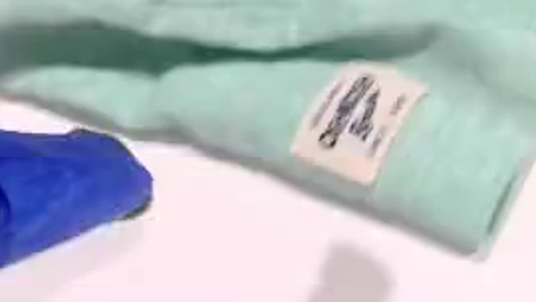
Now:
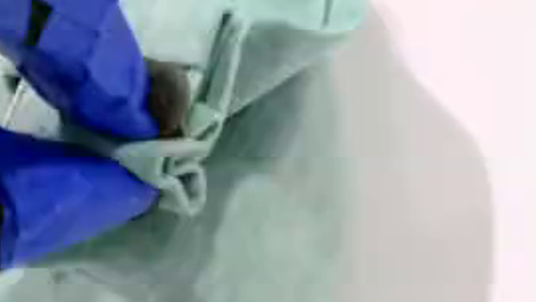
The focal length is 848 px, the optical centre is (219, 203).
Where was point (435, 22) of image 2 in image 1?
out of view
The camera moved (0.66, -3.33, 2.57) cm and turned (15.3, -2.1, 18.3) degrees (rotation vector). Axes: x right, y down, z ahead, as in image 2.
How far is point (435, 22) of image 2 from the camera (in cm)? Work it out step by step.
In image 1: out of view, so can't triangulate
Estimated depth: about 16.1 cm
